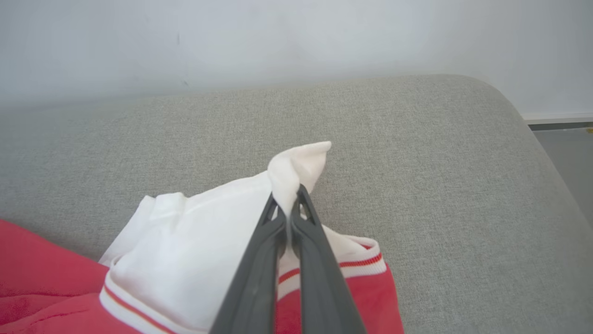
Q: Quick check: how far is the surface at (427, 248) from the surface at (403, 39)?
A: About 37.8 cm.
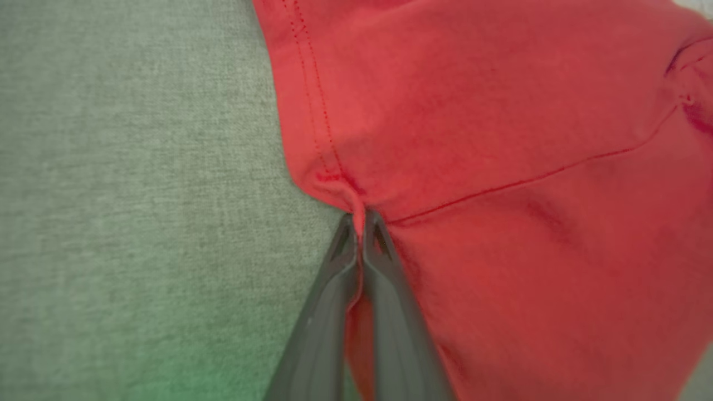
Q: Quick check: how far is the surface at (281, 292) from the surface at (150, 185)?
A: About 5.5 cm.
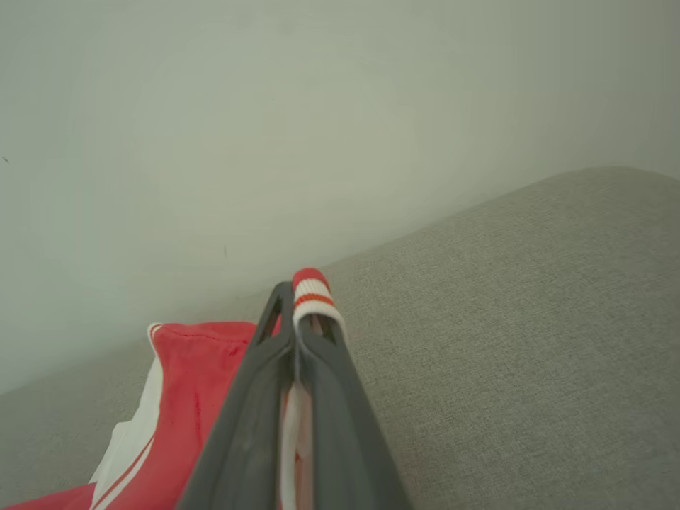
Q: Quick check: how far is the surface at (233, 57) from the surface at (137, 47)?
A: About 10.9 cm.
